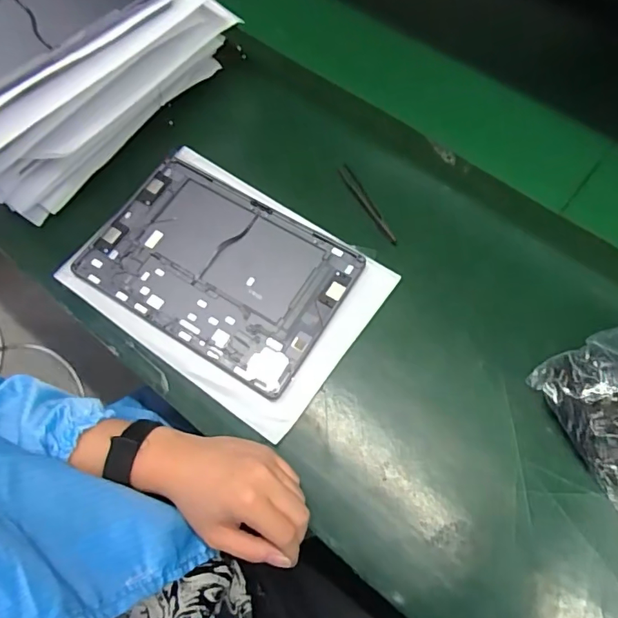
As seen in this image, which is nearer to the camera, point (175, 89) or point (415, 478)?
point (415, 478)

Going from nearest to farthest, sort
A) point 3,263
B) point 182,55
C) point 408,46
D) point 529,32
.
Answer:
point 182,55 < point 408,46 < point 529,32 < point 3,263

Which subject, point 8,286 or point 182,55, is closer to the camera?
point 182,55

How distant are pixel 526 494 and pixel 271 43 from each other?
58.4cm

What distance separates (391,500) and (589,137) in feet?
1.47

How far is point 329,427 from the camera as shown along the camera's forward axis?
1.412ft

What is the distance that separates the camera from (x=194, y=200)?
52.7 centimetres

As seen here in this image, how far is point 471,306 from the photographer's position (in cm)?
47.3

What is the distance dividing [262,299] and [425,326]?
0.527 feet

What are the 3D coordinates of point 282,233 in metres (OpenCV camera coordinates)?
(-0.027, -0.078, 0.507)

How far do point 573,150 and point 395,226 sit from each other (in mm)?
221

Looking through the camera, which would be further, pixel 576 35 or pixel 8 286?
pixel 8 286

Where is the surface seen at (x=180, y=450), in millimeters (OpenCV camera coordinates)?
(-104, 115, 395)

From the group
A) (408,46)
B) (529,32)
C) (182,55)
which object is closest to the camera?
(182,55)

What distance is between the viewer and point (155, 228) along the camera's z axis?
51.6cm

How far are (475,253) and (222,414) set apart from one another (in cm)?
28.8

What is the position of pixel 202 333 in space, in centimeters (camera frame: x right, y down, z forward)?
(-10.3, 2.3, 46.8)

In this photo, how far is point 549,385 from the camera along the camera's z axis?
0.42 meters

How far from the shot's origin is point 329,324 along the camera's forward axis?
46.1 centimetres

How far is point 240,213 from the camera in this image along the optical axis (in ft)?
1.69

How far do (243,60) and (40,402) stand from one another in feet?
1.46

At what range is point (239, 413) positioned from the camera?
1.427ft

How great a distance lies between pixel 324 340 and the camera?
1.503 ft
